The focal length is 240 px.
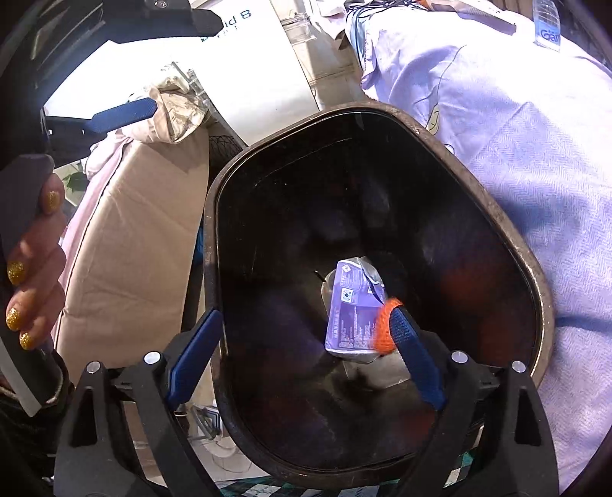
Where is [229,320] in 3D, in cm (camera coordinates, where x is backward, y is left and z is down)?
(-16.4, 5.8, 5.4)

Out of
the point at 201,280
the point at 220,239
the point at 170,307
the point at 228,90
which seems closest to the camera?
the point at 220,239

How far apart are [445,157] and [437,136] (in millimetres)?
99

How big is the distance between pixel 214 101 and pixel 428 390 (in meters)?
0.95

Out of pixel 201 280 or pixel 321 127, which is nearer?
pixel 321 127

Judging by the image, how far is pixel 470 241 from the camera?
139 millimetres

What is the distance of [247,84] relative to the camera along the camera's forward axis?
658mm

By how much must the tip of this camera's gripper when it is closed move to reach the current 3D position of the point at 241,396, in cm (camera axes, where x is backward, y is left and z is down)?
(-0.1, 4.5, 6.2)

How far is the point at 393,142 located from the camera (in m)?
0.19

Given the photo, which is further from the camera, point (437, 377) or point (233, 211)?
point (233, 211)

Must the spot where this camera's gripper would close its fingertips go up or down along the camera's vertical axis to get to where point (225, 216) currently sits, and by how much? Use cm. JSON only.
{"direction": "up", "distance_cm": 6.8}

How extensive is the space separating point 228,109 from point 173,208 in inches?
17.88

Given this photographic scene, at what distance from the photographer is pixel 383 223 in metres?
0.31

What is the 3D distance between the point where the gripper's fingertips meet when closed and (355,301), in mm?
237

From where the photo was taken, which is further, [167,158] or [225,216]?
[167,158]

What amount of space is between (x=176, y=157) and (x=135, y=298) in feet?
2.06

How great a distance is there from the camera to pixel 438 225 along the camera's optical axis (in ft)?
0.60

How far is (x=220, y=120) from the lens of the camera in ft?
2.62

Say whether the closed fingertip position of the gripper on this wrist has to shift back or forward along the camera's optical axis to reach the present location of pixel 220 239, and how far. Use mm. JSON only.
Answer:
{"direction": "forward", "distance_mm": 68}

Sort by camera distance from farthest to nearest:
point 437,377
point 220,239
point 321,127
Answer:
point 321,127, point 220,239, point 437,377

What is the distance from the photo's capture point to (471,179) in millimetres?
121

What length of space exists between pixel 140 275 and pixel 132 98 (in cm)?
76.4

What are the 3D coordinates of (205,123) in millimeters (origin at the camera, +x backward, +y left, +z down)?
(-1106, 574, -701)

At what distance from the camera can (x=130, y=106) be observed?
11.1cm

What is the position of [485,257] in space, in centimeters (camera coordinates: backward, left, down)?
(-12.3, -11.8, 0.6)

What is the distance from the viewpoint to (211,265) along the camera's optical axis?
0.575ft

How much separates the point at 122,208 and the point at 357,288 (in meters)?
0.76
